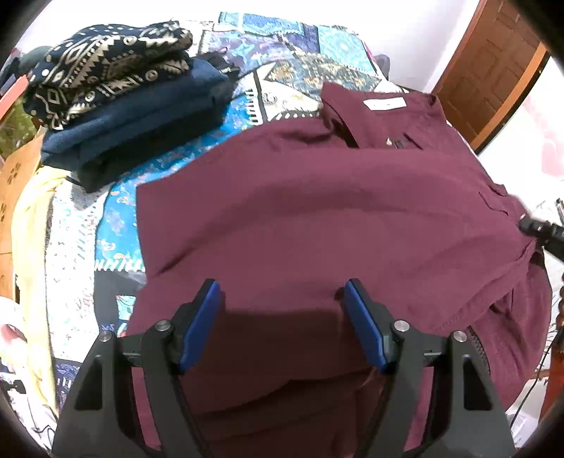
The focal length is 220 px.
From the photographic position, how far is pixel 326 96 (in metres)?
0.209

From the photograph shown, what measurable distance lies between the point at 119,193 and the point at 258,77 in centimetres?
26.4

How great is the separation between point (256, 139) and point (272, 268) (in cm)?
13.9

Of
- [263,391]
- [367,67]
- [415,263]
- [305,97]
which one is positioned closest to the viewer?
[263,391]

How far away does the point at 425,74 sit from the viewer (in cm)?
136.7

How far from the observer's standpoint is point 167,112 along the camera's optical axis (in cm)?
19.5

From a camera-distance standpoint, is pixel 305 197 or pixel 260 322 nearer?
pixel 260 322

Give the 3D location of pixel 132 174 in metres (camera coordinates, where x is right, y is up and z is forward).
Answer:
(-0.206, 0.072, 0.239)

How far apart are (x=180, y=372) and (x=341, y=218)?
142 mm

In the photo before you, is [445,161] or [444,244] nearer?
[444,244]

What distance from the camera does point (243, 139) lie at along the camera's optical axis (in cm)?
21.6

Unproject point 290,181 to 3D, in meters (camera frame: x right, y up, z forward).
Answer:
(0.007, 0.036, 0.170)

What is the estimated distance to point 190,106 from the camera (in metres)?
0.211

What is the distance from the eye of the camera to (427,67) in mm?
1279

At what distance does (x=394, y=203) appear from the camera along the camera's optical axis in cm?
16.0

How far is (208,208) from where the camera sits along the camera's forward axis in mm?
176

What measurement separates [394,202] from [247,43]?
0.473 m

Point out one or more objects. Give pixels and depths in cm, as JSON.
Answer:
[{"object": "large maroon cloth shirt", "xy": [317, 218], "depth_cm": 16.0}]
